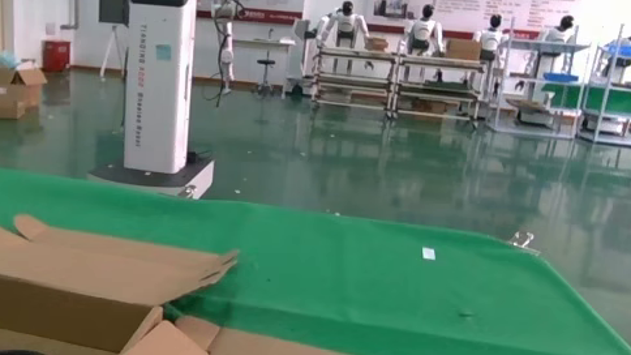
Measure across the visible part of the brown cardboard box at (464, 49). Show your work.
True span: about 34.2 cm
Edge pixels: (448, 48), (480, 51)
Span in pixels = sqrt((480 - 448)^2 + (51 - 48)^2) = 32 px
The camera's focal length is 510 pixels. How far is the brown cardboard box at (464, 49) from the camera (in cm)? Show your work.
Distance = focal length * true span / span in pixels = 510 * 34.2 / 32 = 545.1 cm
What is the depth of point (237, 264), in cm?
62.9
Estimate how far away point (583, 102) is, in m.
5.185
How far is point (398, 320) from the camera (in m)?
0.530
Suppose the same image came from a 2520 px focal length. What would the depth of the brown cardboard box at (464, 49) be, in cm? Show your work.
Distance = focal length * true span / span in pixels = 2520 * 34.2 / 32 = 2693.2 cm
